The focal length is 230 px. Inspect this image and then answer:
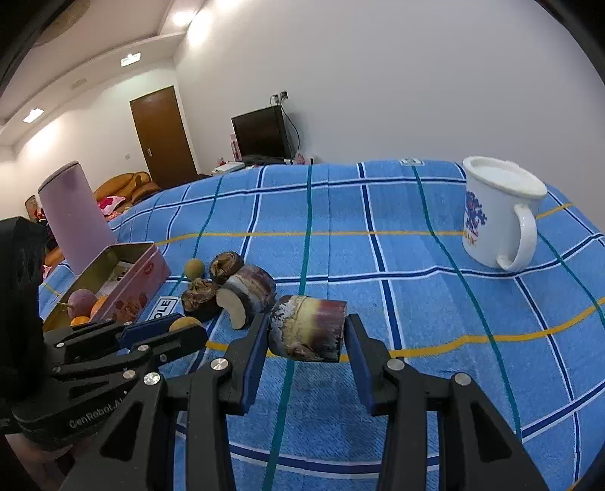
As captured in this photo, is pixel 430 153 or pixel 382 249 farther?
pixel 430 153

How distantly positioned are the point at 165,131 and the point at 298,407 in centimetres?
457.6

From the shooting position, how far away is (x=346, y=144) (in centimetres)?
134.4

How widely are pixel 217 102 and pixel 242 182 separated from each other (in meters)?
2.756

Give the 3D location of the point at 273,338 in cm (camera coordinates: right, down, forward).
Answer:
(-1.6, 4.0, 11.3)

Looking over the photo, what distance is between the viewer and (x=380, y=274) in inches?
8.10

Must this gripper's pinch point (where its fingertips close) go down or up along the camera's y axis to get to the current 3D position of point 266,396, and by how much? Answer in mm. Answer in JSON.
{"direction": "down", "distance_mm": 54}

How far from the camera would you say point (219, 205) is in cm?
33.9

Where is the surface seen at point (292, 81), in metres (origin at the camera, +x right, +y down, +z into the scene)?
(-0.098, -1.311, 1.322)

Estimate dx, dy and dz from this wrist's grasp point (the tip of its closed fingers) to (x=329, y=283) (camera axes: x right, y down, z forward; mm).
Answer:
(20, -16, 82)

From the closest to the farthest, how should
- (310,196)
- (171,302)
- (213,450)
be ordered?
(213,450), (171,302), (310,196)

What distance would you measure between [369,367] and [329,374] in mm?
76

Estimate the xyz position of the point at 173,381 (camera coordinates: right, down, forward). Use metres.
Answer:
(-0.050, 0.046, 0.069)

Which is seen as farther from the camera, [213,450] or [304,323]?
[304,323]

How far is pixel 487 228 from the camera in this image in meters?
0.171

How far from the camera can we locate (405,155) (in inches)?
43.09

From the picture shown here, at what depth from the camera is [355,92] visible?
1.067 meters

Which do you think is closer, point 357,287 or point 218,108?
point 357,287

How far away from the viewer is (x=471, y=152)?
793mm

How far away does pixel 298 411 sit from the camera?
12.4 centimetres

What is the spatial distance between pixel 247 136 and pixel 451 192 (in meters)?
2.044

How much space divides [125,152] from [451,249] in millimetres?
4546

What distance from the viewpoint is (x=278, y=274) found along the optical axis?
23.4 cm

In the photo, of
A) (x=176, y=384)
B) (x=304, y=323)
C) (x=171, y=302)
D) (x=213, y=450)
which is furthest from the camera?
(x=171, y=302)

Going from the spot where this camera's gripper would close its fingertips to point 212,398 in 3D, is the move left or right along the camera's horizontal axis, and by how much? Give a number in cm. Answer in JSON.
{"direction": "left", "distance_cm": 3.0}

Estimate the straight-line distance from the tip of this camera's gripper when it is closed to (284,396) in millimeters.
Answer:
55

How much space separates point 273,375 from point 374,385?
9.8cm
